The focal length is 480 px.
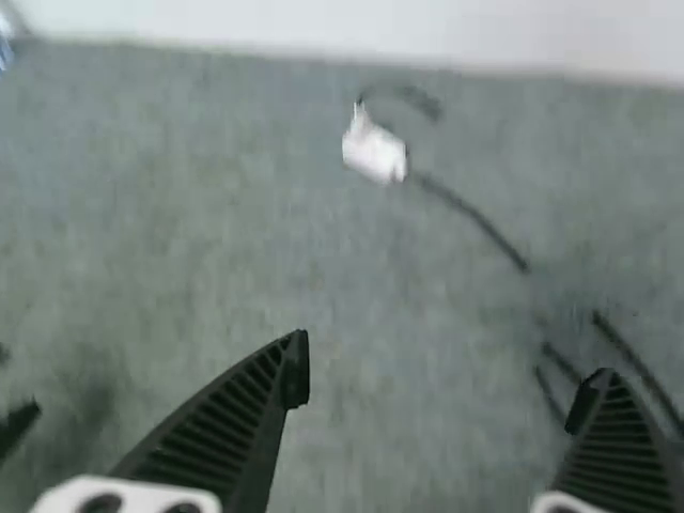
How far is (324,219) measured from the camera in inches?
15.32

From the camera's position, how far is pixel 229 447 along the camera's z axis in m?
0.086

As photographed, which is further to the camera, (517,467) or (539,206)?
(539,206)

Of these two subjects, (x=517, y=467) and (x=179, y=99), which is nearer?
(x=517, y=467)

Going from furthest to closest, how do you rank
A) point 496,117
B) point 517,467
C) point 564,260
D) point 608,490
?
point 496,117 > point 564,260 > point 517,467 > point 608,490

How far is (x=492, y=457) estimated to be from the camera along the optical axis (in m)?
0.323

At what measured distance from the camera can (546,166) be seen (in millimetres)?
398

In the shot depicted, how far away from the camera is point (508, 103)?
16.62 inches

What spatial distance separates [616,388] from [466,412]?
0.246 m

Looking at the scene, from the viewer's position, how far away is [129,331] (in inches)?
14.25

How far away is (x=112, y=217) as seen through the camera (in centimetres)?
39.7

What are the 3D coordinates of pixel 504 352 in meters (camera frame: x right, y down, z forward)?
(0.110, 0.068, 0.346)

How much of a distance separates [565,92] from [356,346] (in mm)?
288

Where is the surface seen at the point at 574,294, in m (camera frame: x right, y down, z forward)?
(0.165, 0.028, 0.359)

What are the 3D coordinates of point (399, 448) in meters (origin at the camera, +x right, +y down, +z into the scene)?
(0.032, 0.130, 0.327)

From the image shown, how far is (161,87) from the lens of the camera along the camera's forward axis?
445 millimetres

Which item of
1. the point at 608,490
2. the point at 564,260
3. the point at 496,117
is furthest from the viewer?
the point at 496,117

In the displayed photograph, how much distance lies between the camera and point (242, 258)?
0.380 metres

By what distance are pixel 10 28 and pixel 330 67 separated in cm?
33.2

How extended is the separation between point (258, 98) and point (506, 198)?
9.23 inches

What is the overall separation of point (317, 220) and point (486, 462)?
0.214 meters

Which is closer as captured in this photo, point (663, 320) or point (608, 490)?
point (608, 490)

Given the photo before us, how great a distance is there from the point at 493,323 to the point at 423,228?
3.55 inches
